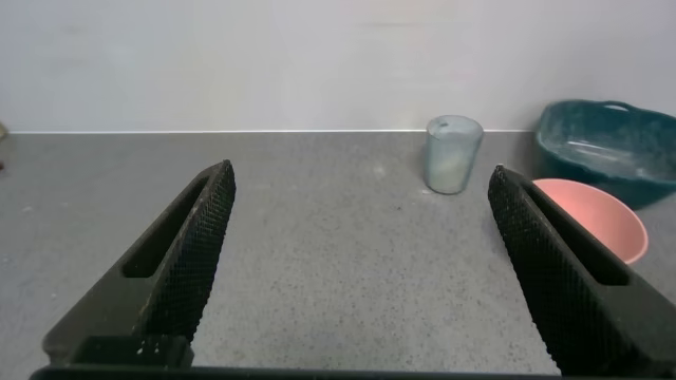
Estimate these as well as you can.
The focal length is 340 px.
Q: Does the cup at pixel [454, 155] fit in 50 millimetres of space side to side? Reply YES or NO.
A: NO
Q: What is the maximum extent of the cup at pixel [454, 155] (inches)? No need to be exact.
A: About 5 inches
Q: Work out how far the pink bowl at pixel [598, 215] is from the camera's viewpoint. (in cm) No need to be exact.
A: About 45 centimetres
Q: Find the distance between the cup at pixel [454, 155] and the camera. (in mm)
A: About 514 millimetres
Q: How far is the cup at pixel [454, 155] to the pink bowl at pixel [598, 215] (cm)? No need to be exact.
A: About 20 centimetres
